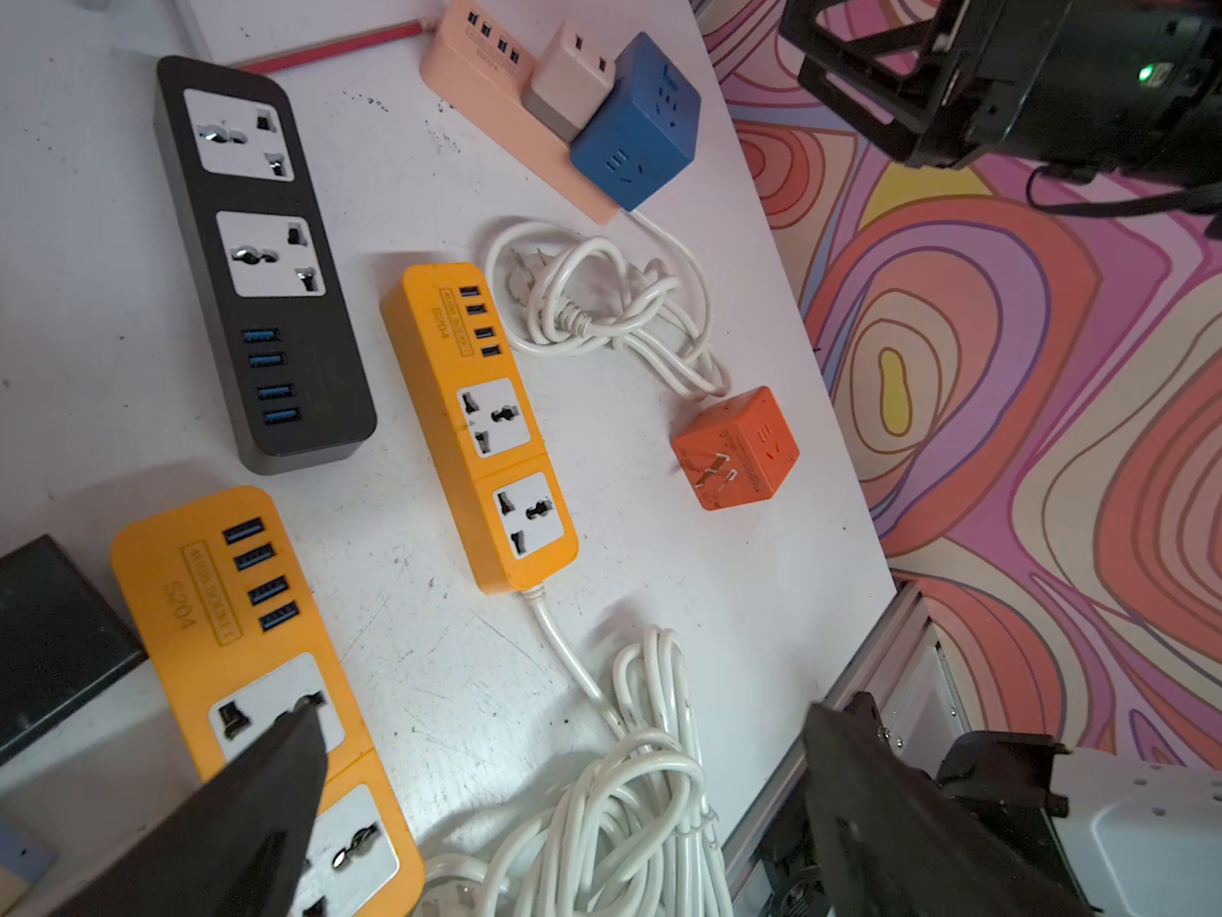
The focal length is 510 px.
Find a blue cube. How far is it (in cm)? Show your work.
Position in the image: (634, 147)
Endpoints: (607, 97), (685, 166)
Apparent span = sqrt((685 - 607)^2 + (166 - 97)^2) = 104 px
Real span ≈ 6.3 cm
Distance = focal length * real span / apparent span = 510 * 6.3 / 104 = 30.9 cm
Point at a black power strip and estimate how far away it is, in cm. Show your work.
Position in the image: (303, 415)
Endpoints: (211, 64), (315, 463)
Apparent span = sqrt((315 - 211)^2 + (463 - 64)^2) = 412 px
Real span ≈ 16.2 cm
Distance = focal length * real span / apparent span = 510 * 16.2 / 412 = 20.1 cm
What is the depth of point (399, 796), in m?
0.220
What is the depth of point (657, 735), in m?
0.254
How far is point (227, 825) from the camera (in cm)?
7.1
